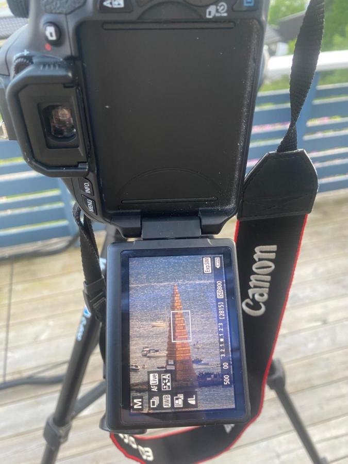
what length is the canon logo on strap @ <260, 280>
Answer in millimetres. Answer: Approximately 39 mm
